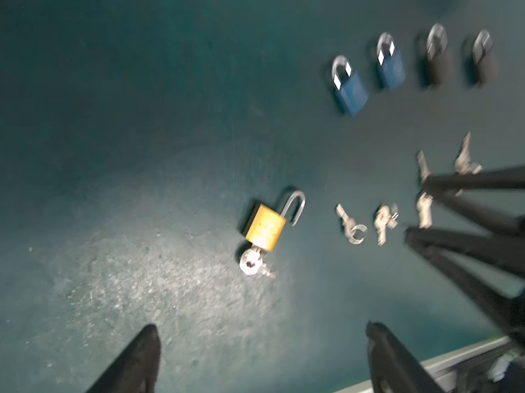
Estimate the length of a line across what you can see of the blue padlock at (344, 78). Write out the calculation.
True span ≈ 4.4 cm
Opposite edges: (336, 58), (359, 111)
Span in pixels = sqrt((359 - 336)^2 + (111 - 58)^2) = 58 px
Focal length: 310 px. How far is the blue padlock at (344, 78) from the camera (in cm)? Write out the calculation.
Depth = focal length * true span / span in pixels = 310 * 4.4 / 58 = 23.5 cm
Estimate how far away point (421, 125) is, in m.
0.31
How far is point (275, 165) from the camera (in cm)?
22.9
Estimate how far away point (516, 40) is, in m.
0.39
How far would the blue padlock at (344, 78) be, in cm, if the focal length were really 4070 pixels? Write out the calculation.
Depth = focal length * true span / span in pixels = 4070 * 4.4 / 58 = 308.8 cm
